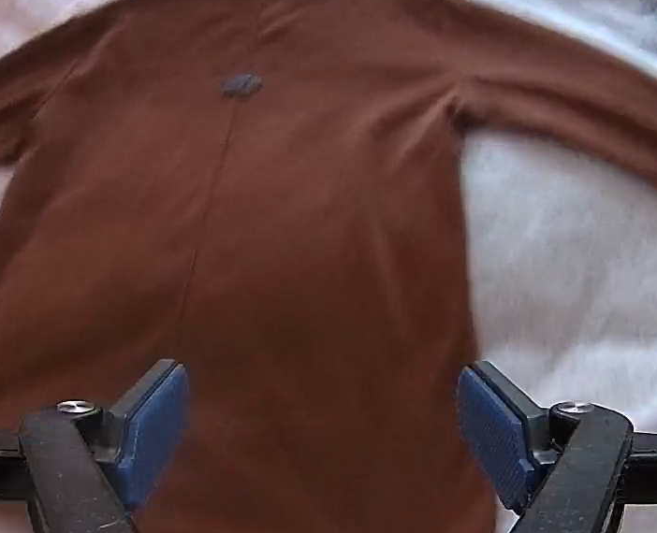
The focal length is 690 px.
> For this image, determine the depth of the spot at (385,435). Answer in cm. Number only.
41.9
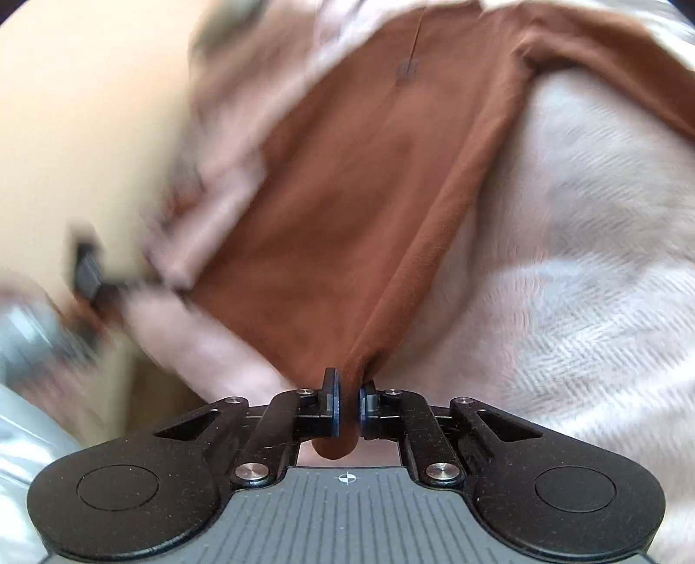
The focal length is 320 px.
> For this image, determine the depth of the spot at (238,88). Answer in cm. Number only.
82.9
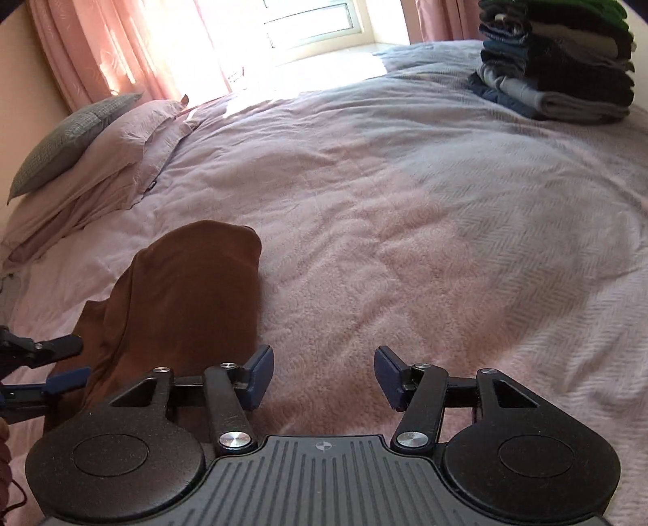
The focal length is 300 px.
> For this image, determine the depth of the spot at (384,412). Answer in cm. Number only.
18.0
